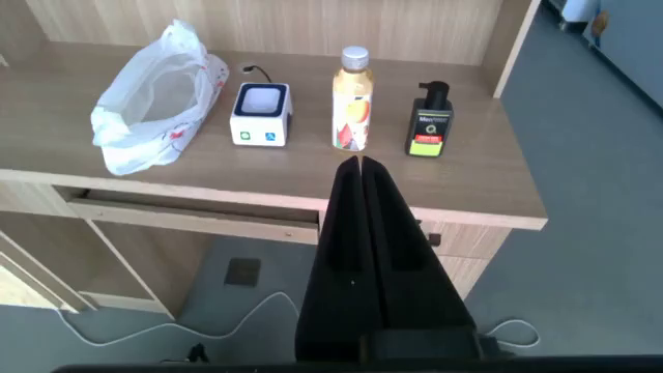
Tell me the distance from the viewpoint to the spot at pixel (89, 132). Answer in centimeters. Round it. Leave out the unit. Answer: 63
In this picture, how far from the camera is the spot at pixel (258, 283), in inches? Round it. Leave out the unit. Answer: 46
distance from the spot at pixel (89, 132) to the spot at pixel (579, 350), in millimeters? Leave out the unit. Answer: 1565
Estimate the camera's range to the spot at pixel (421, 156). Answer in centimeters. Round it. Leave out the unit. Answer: 62
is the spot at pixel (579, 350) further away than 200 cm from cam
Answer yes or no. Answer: no
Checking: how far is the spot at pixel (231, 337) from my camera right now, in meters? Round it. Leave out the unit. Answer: 1.05
